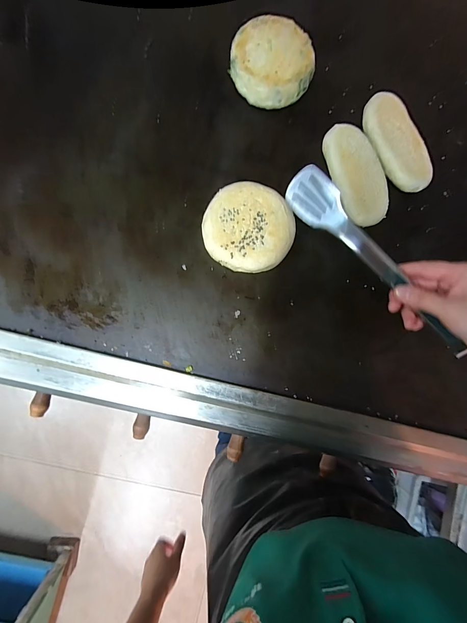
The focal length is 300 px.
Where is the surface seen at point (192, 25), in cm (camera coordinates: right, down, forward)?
(-6.1, -42.3, 43.7)

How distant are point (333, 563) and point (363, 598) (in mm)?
34

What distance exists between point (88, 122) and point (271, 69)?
0.265 m

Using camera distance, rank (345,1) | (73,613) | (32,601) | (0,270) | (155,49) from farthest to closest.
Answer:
(73,613) > (32,601) > (345,1) > (155,49) > (0,270)

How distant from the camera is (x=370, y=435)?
0.395m

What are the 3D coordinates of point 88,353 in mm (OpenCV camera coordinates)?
(-185, 53, 377)

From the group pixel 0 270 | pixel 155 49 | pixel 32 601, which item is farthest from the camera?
pixel 32 601

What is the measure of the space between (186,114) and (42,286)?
0.310m

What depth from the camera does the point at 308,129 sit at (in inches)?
17.35

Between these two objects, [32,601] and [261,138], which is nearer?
[261,138]

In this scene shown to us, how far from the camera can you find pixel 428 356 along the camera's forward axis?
1.366 ft

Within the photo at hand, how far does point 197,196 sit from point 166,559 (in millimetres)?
642

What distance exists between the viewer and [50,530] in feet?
4.038

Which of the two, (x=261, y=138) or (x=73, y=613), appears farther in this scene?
(x=73, y=613)

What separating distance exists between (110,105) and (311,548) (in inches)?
22.60

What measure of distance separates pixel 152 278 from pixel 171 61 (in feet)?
1.043

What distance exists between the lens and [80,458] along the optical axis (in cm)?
126.2

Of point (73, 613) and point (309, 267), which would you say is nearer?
point (309, 267)

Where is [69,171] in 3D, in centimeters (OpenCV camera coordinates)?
(-22.1, -18.9, 39.7)

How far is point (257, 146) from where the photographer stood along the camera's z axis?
1.415 feet

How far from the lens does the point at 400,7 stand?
48.6 cm

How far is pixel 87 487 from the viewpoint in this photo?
1.251m

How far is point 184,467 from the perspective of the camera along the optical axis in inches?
49.82
